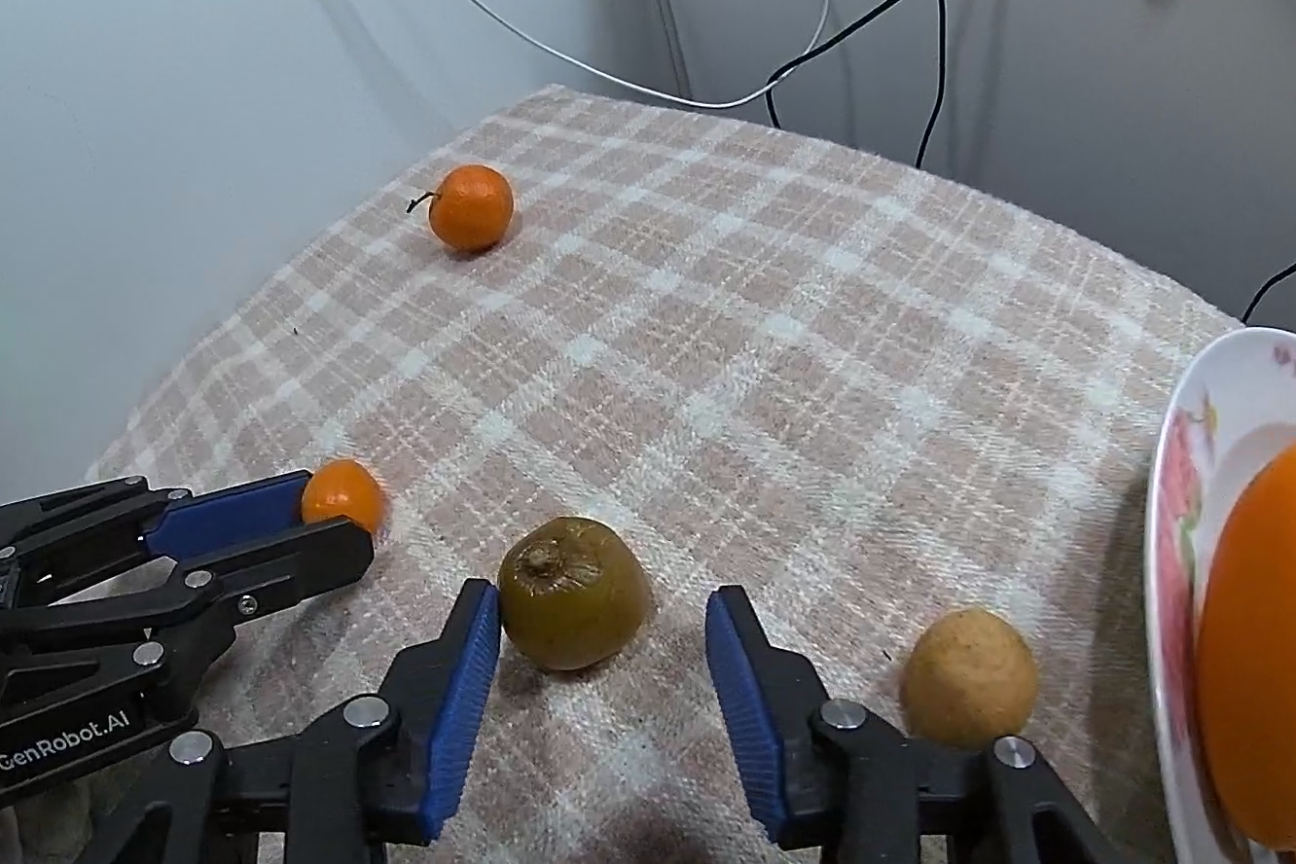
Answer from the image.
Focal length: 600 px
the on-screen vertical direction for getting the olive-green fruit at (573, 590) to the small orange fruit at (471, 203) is up
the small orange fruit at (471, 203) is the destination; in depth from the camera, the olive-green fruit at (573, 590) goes farther
